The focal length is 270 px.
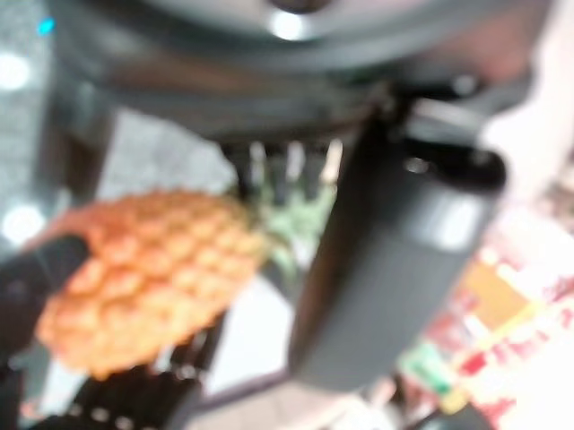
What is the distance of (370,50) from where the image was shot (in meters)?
0.044

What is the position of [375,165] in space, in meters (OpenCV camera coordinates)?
(0.016, -0.013, 0.057)

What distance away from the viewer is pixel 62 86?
0.140 metres

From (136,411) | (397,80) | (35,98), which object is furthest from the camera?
(35,98)

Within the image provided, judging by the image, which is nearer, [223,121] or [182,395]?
[223,121]

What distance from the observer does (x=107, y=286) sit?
0.131m

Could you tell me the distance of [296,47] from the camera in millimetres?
45

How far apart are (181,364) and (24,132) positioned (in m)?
0.447

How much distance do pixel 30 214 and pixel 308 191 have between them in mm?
185

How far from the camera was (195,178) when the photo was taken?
551mm

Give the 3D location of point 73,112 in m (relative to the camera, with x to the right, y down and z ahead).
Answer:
(-0.125, -0.063, 0.150)

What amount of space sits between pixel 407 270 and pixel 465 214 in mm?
16

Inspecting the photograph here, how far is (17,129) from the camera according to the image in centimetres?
38.6

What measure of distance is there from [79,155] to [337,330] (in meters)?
0.187

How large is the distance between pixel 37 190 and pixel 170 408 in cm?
15.7

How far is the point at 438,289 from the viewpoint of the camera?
0.061 meters

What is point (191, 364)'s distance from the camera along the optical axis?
0.597ft

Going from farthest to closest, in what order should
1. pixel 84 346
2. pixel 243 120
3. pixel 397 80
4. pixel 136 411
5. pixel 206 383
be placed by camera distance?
1. pixel 206 383
2. pixel 136 411
3. pixel 84 346
4. pixel 243 120
5. pixel 397 80

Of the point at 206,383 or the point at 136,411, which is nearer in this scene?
the point at 136,411

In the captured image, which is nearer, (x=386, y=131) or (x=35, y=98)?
(x=386, y=131)

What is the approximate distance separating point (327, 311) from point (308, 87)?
53mm

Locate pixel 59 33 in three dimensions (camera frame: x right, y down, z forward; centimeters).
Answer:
(-3.1, -2.5, 3.4)

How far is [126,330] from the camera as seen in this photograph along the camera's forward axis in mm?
134
